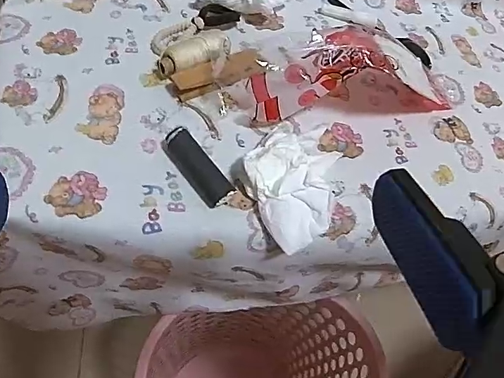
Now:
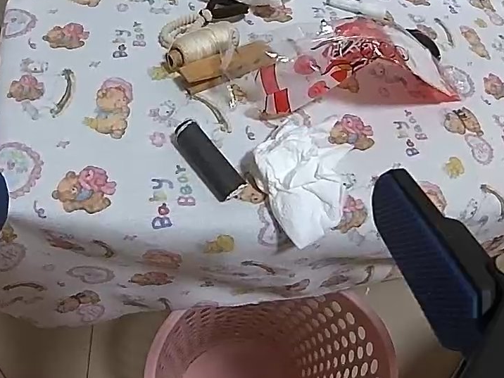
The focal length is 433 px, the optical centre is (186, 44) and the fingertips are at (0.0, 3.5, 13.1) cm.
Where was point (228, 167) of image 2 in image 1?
[218, 174]
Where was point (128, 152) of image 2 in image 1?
[119, 158]
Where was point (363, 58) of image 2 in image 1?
[353, 67]
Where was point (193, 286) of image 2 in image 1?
[184, 291]
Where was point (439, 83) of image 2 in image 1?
[429, 92]
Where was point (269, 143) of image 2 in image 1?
[258, 150]
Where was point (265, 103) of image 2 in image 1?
[255, 111]
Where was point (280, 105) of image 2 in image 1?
[270, 112]
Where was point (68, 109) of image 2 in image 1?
[61, 115]
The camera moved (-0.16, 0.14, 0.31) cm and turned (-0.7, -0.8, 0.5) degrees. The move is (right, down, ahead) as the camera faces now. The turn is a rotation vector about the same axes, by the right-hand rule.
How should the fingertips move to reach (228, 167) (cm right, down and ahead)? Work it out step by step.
Same point in image 1: (218, 174)
Lens distortion: small
Without the rotation = (218, 174) rotated by (0.7, 0.8, -0.5) degrees = (225, 168)
Parallax in x = 225 - 228 = -3 px, too small to triangulate
Depth by eye: about 23.0 cm
Right of the camera: about 2.3 cm
Down from the camera: about 6.7 cm
Offset = (right, down, depth) - fingertips = (2.3, 6.7, 23.0) - (0.0, 3.5, 13.1) = (2.3, 3.2, 9.9) cm
If I closed now, would that point be between the fingertips? no
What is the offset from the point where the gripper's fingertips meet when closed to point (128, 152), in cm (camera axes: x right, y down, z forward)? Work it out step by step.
Same point in image 1: (119, 158)
Lens distortion: small
Without the rotation = (119, 158) rotated by (0.7, 0.8, -0.5) degrees = (126, 153)
Parallax in x = 126 - 128 = -2 px, too small to triangulate
Depth by eye: about 24.1 cm
Right of the camera: about -3.3 cm
Down from the camera: about 6.2 cm
Offset = (right, down, depth) - fingertips = (-3.3, 6.2, 24.1) - (0.0, 3.5, 13.1) = (-3.3, 2.7, 11.0) cm
If I closed now, would that point be between the fingertips? no
